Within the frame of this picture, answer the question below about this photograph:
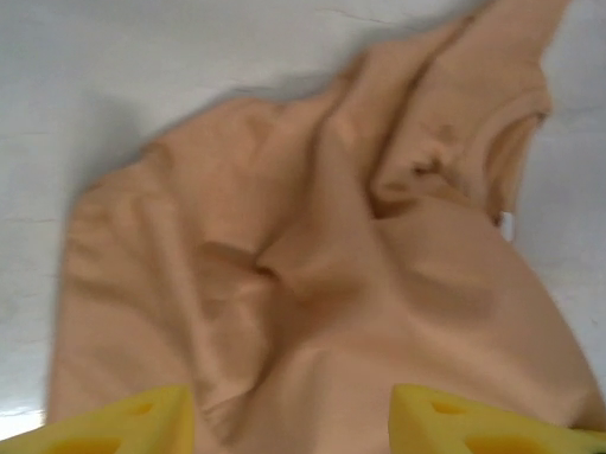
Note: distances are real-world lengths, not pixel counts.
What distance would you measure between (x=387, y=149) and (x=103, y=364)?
167 mm

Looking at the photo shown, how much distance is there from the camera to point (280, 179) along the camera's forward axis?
22.1 cm

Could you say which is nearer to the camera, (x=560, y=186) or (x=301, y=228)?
(x=301, y=228)

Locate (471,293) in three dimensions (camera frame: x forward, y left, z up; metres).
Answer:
(0.198, -0.071, -0.028)

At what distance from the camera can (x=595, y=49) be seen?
33.6 centimetres

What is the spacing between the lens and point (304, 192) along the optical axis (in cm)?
21.6

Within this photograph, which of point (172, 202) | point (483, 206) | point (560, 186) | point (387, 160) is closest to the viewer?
point (172, 202)

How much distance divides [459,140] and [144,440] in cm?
23.7

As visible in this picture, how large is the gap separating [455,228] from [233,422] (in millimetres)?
141

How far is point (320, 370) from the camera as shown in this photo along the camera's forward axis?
189mm

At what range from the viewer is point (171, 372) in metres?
0.217

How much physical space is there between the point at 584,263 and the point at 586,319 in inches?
1.94

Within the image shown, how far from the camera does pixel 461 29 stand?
252 millimetres

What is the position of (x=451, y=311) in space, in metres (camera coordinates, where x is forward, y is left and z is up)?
(0.190, -0.060, -0.034)

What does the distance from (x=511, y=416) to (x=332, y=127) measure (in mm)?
163

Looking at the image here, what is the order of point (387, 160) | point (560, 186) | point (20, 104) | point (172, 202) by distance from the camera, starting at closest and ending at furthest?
point (20, 104)
point (172, 202)
point (387, 160)
point (560, 186)

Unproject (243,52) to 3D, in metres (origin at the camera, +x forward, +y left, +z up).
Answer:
(0.212, 0.027, 0.079)

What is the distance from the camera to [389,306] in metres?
0.184

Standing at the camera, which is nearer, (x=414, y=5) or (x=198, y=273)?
(x=198, y=273)

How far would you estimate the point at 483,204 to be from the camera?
0.297 metres

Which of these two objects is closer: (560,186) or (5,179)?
(5,179)

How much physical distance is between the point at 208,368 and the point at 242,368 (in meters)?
0.016

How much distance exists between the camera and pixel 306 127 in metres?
0.222
